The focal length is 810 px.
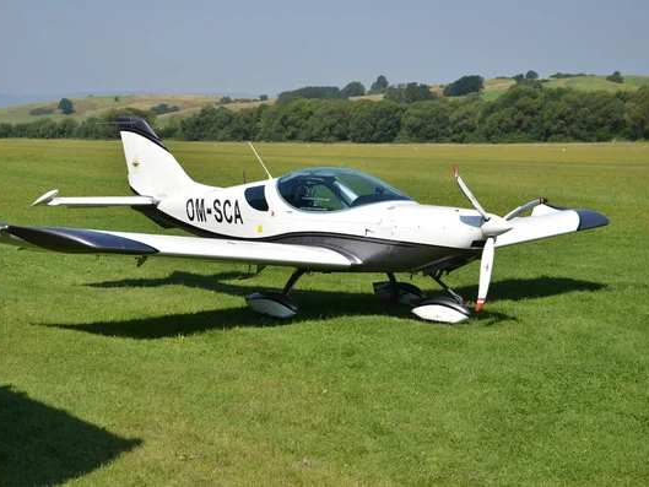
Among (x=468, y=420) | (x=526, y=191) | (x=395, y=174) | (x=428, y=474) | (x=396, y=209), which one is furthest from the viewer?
(x=395, y=174)

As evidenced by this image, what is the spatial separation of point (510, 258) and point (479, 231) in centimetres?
641

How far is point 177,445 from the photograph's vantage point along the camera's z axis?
237 inches

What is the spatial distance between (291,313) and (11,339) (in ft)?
10.9

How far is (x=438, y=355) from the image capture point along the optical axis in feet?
28.3

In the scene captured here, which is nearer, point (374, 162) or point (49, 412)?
point (49, 412)

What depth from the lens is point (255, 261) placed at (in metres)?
9.63

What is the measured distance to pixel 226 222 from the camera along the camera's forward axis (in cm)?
1172

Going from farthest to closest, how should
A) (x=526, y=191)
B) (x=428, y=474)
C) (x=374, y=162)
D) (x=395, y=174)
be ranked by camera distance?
(x=374, y=162)
(x=395, y=174)
(x=526, y=191)
(x=428, y=474)

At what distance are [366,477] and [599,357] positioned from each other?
4.14 metres

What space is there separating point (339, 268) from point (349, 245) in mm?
369

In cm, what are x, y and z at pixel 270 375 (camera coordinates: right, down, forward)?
(-53, 129, 787)

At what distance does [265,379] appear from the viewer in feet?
25.3

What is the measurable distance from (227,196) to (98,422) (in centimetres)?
572

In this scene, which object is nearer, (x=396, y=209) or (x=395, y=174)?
(x=396, y=209)

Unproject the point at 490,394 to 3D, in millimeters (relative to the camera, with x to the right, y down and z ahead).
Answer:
(1512, 1378, 7406)

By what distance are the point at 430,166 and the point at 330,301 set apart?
42610 mm

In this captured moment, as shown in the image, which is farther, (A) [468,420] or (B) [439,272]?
(B) [439,272]

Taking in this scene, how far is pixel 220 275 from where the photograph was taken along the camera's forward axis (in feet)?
43.9

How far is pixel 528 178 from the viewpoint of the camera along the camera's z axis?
40728 mm

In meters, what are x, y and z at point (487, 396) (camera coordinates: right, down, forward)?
(1.48, 1.39, 7.34)

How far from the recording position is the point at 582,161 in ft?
195

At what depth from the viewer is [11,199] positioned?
25575 mm
